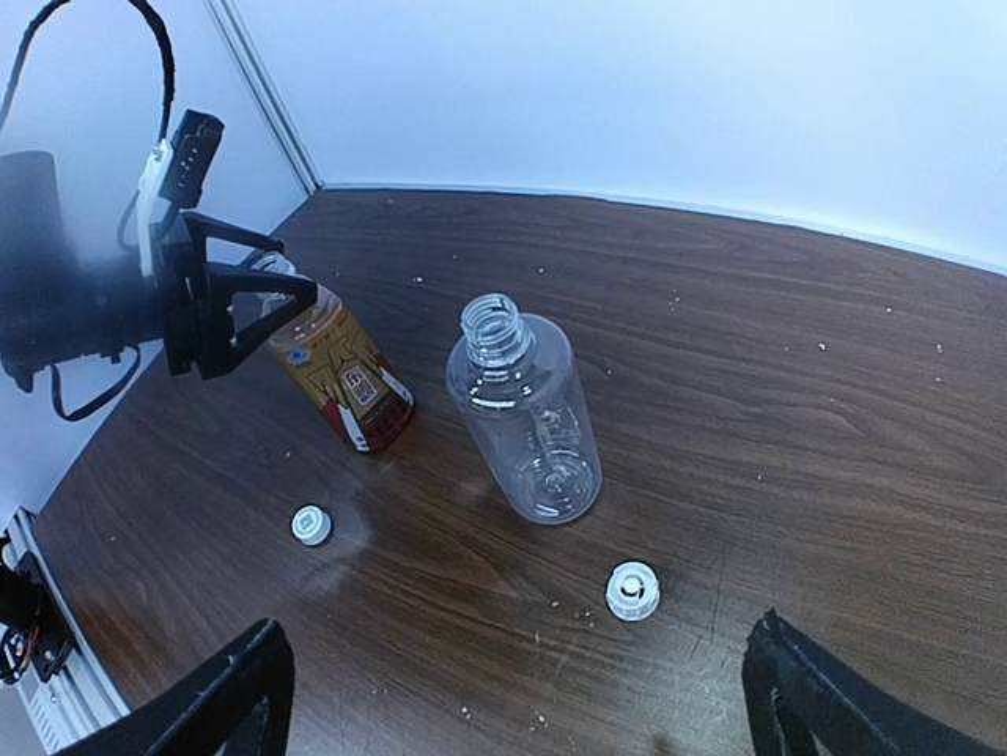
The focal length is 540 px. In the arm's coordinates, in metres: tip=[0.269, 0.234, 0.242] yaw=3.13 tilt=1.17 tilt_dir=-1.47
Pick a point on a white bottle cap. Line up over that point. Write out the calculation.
White bottle cap: at (634, 589)
Going straight down, the gripper lands at: (622, 731)
Error right in the image: about 0.016 m
Error up in the image: about 0.081 m
Image right, in the arm's axes = (cos(yaw), sin(yaw)) = (cos(3.13), sin(3.13)) = (-1.000, 0.012)
Image up, in the arm's axes = (-sin(yaw), cos(yaw)) = (-0.012, -1.000)
Move = error right * image right + error up * image up = 0.016 * (-1.000, 0.012) + 0.081 * (-0.012, -1.000) = (-0.017, -0.081) m
Target = tip + move = (0.269, 0.234) + (-0.017, -0.081) = (0.252, 0.153) m
Length of the move = sqrt((-0.017)^2 + (-0.081)^2) = 0.083 m
Lined up already (within 0.02 m)? 0.083 >= 0.02, so no
